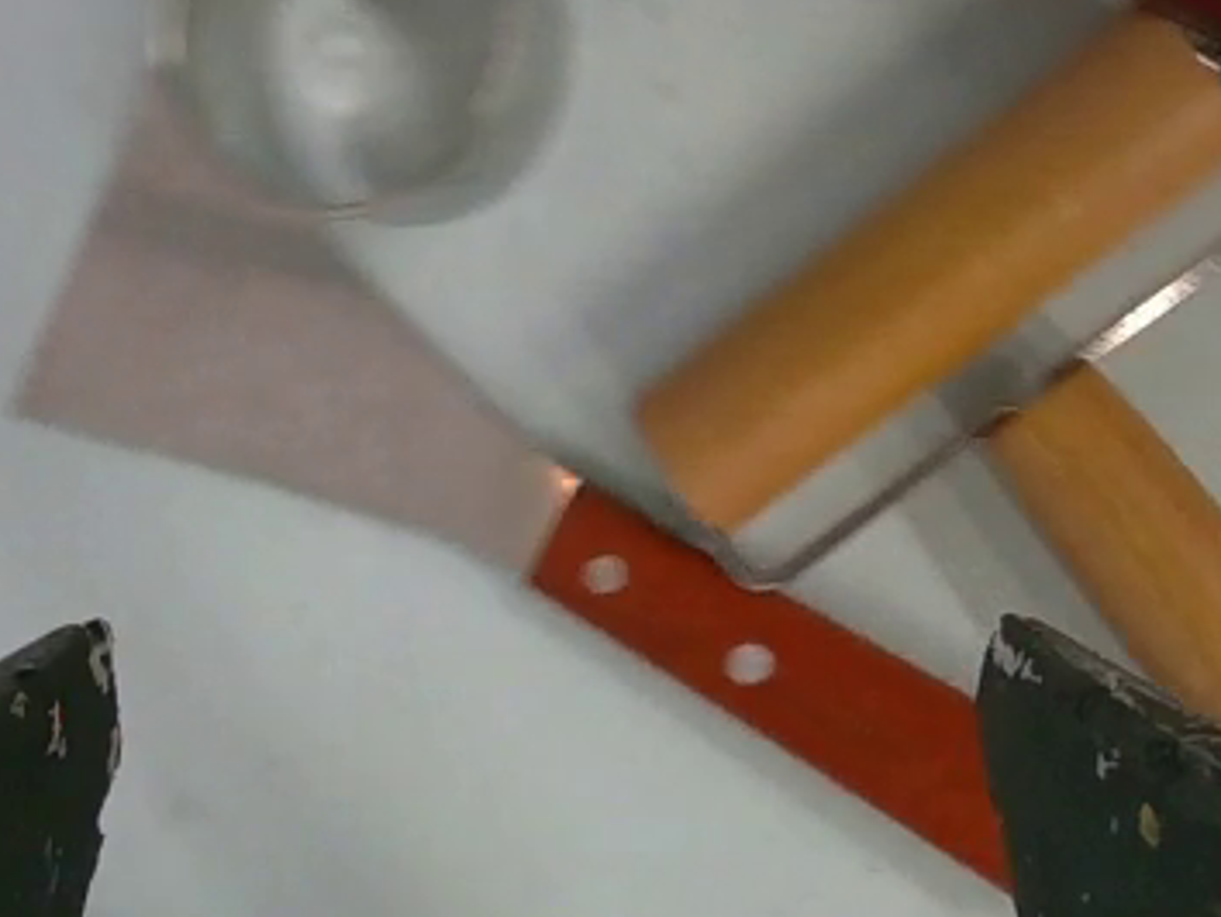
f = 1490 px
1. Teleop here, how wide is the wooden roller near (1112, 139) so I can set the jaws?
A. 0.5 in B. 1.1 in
B.
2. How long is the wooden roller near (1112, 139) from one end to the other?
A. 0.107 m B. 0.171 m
A.
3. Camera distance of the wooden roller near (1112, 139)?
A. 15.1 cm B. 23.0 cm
B.
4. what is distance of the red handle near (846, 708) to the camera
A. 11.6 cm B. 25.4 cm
B.
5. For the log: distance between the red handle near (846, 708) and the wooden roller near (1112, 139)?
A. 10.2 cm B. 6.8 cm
A.
